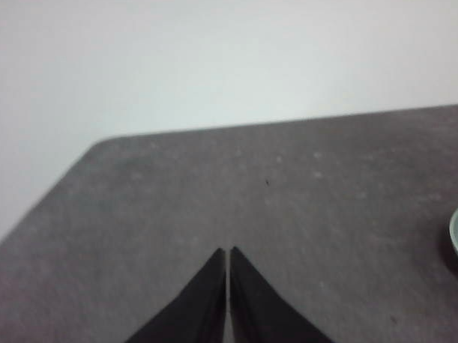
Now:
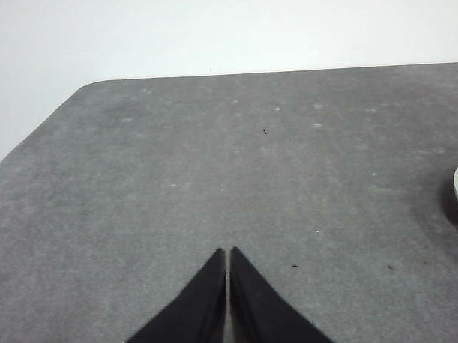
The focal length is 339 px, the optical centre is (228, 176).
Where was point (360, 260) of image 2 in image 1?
[364, 313]
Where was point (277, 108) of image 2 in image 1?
[279, 159]
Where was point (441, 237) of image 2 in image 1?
[441, 286]
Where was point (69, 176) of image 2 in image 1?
[83, 234]
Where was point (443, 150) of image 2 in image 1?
[439, 197]
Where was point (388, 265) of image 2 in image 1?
[391, 317]
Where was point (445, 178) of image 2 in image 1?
[442, 226]
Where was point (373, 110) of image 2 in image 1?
[370, 157]
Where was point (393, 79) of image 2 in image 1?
[388, 125]
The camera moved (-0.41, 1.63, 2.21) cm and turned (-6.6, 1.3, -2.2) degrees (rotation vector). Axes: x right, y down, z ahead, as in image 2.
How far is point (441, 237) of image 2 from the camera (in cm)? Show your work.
Same point in image 1: (441, 286)
Lens distortion: small
With the camera's turn undone = (441, 286) rotated by (6.6, -1.3, 2.2) degrees = (421, 251)
Disparity in x = 421 - 441 = -20 px
Pixels from centre = 421 - 228 = 193 px
Depth = (focal length * move right - pixels from centre * move ahead) / disparity = (339 * (-0.41) - 193 * 2.21) / (-20) = (-138.99 - 426.53) / (-20) = -565.52 / (-20) = 28.3 cm
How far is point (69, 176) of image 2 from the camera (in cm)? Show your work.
Same point in image 1: (83, 234)
Lens distortion: small
With the camera's turn undone = (83, 234) rotated by (6.6, -1.3, 2.2) degrees = (74, 189)
Disparity in y = 189 - 176 = 13 px
Pixels from centre = 189 - 176 = 13 px
Depth = (focal length * move down - pixels from centre * move ahead) / disparity = (339 * 1.63 - 13 * 2.21) / 13 = (552.57 - 28.73) / 13 = 523.84 / 13 = 40.3 cm
